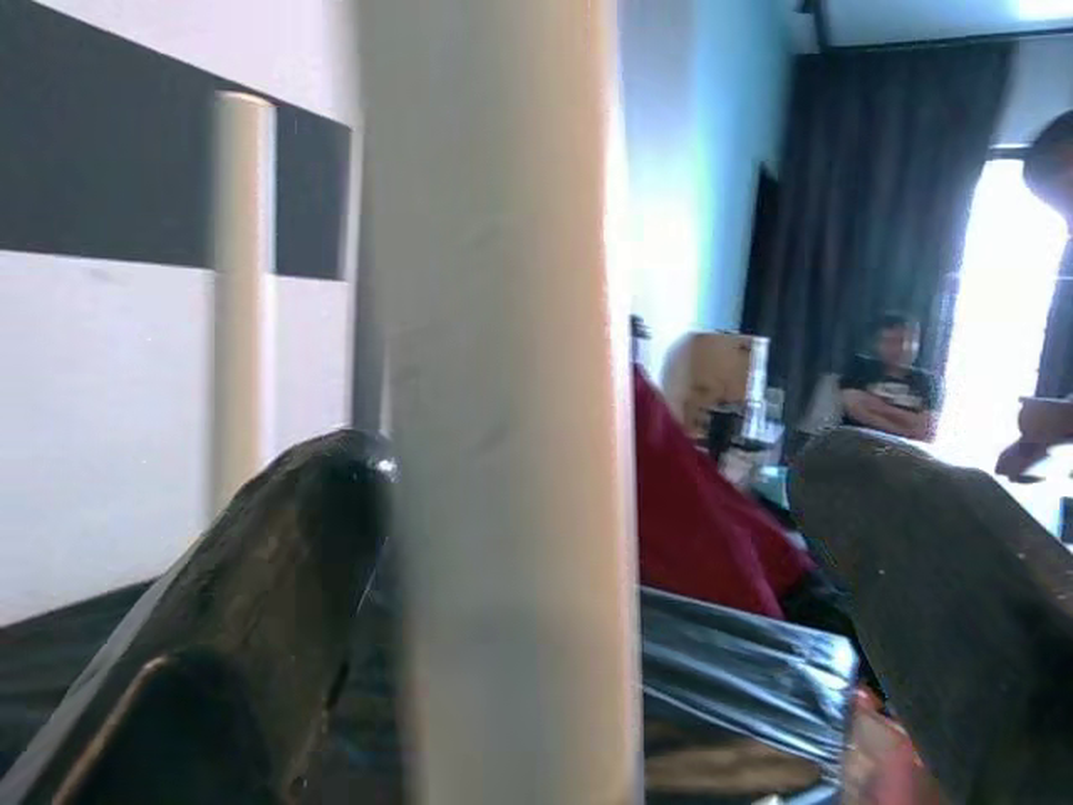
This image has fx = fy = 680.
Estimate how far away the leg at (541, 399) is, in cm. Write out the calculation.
True size ≈ 2.8 cm
Opposite edges: (391, 408), (625, 395)
Apparent size = √((625 − 391)² + (408 − 395)²) = 234 px
Depth = focal length × true size / apparent size = 680 × 2.8 / 234 = 8.1 cm
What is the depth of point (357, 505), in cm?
8.1
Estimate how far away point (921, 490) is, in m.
0.07
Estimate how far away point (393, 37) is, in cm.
7.1
